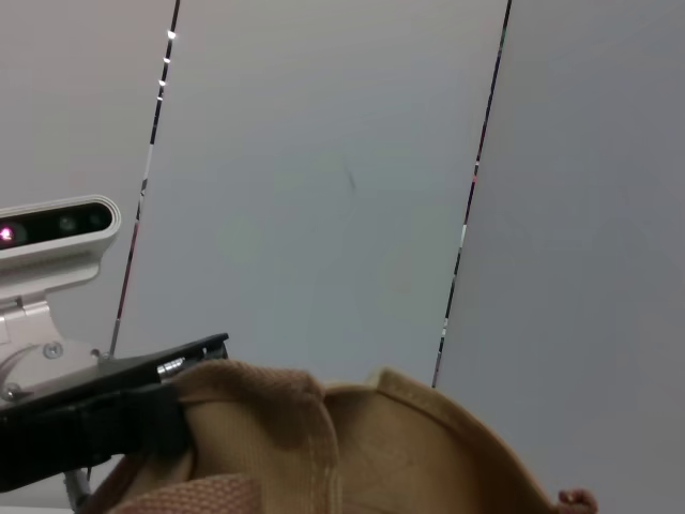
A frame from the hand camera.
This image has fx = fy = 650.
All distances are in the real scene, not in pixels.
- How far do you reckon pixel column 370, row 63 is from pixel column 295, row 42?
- About 9 cm, straight-line.
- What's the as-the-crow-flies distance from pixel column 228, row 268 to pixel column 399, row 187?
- The distance is about 23 cm.
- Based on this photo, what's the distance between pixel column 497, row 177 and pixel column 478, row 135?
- Approximately 7 cm.
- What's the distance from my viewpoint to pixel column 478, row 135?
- 83 cm from the camera.
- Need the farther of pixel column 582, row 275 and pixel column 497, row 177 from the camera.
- I think pixel column 497, row 177.
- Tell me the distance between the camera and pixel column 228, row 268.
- Somewhere near 75 cm.
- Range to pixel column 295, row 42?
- Roughly 75 cm from the viewpoint.
